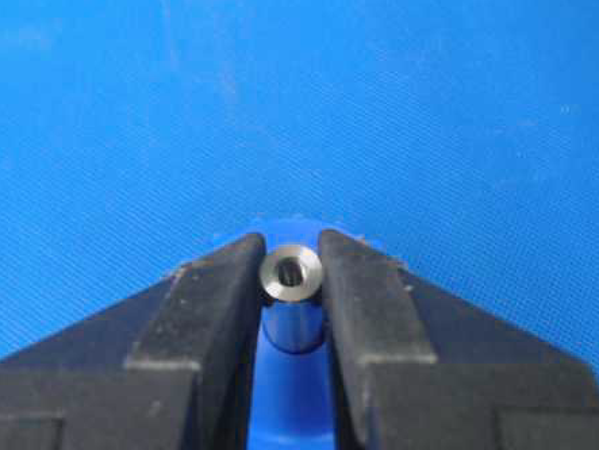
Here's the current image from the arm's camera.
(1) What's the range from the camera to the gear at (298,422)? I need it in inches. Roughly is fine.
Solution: Looks like 7 inches.
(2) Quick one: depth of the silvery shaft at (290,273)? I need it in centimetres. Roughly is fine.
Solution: Around 15 centimetres.
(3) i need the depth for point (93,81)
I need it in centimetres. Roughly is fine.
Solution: Point (93,81) sits about 25 centimetres away.
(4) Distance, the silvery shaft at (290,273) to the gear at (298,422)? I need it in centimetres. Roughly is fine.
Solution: I'd say 4 centimetres.
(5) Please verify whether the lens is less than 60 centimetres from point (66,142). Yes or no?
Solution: yes
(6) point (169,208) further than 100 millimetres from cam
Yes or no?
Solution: yes
